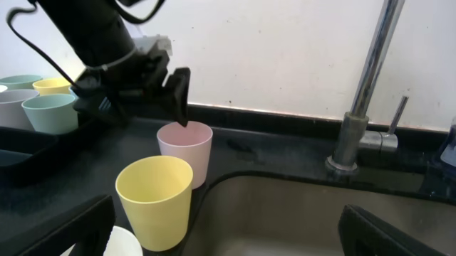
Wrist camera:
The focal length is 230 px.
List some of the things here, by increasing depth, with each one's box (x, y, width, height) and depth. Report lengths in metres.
1. yellow cup: [115, 156, 78, 95]; 0.277 m
2. black tray: [0, 114, 108, 72]; 0.325 m
3. pink cup: [157, 121, 56, 68]; 0.363 m
4. metal faucet: [326, 0, 82, 175]; 0.371 m
5. metal sink: [182, 176, 274, 80]; 0.380 m
6. light green cup: [22, 94, 56, 40]; 0.381 m
7. clear bottle: [436, 117, 20, 61]; 0.409 m
8. yellow cup: [33, 78, 38, 18]; 0.511 m
9. light green cup: [0, 75, 42, 15]; 0.528 m

